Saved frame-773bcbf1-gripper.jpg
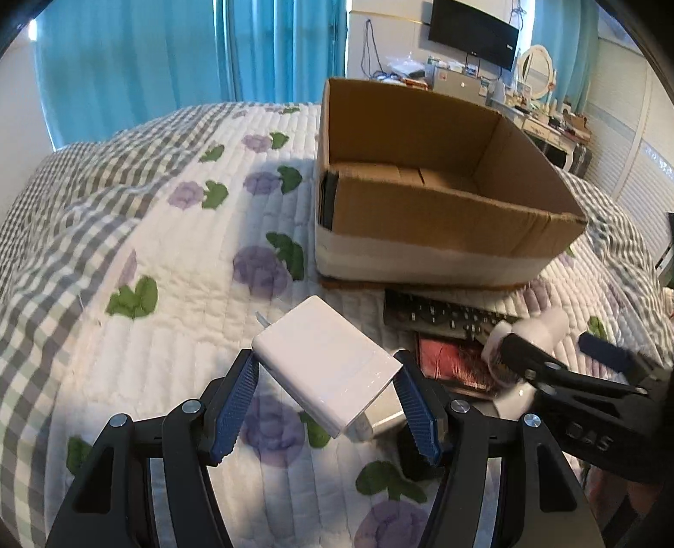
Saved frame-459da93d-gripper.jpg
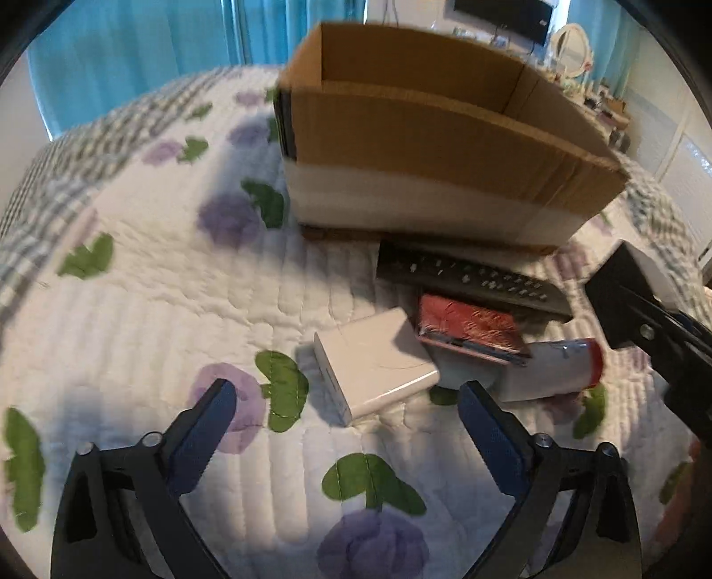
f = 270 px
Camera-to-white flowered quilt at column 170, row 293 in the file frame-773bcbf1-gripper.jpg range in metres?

About 0.15 metres from the camera.

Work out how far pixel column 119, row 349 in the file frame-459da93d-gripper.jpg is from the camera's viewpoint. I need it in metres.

Roughly 0.10 metres from the viewpoint.

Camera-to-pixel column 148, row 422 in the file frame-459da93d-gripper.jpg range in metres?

0.09 metres.

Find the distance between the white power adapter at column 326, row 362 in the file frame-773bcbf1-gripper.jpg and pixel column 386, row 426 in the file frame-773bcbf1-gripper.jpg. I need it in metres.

My estimate is 0.08 metres.

